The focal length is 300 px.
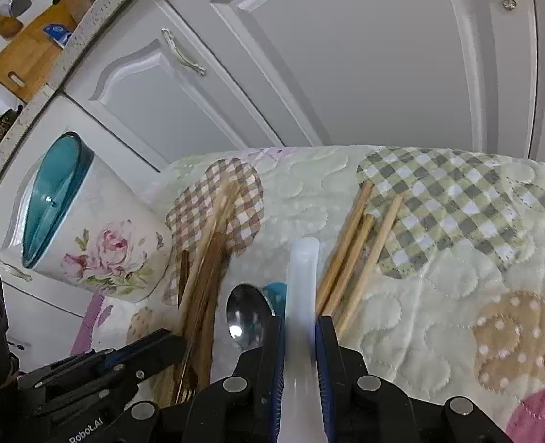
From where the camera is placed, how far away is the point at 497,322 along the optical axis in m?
0.107

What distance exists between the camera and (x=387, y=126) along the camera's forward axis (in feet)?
1.416

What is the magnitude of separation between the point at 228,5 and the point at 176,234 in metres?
0.306

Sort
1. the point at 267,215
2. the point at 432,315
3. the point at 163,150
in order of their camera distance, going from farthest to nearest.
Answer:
1. the point at 163,150
2. the point at 267,215
3. the point at 432,315

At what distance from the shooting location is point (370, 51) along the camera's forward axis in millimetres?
325

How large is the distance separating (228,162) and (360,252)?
0.172m

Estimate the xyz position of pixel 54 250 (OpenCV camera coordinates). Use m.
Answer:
(-0.163, 0.016, 0.179)

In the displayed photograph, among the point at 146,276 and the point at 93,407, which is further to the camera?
the point at 146,276

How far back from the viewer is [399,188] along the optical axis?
175mm

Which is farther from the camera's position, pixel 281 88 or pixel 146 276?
pixel 281 88

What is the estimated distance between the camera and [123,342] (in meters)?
0.247

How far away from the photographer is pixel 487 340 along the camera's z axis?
10.6 centimetres

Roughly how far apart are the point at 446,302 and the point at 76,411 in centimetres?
19.4

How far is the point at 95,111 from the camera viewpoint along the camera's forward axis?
24.92 inches

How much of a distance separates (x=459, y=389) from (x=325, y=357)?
0.078 metres

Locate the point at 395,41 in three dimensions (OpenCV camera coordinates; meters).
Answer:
(0.144, -0.226, 0.296)

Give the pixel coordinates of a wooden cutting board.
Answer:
[31,52]

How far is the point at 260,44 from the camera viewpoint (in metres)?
0.372
